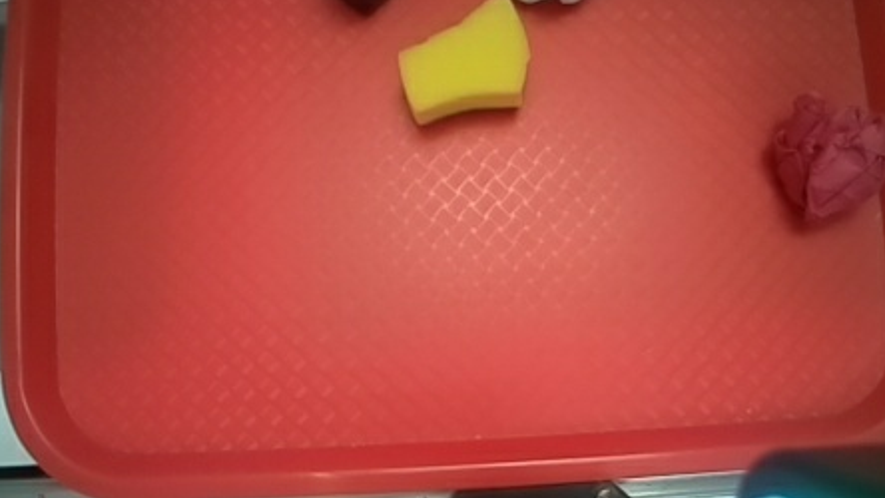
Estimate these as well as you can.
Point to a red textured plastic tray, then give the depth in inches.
(188, 327), 11.2 inches
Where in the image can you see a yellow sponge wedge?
(467, 64)
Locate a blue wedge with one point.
Not visible.
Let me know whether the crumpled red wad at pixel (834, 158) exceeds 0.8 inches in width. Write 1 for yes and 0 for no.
1
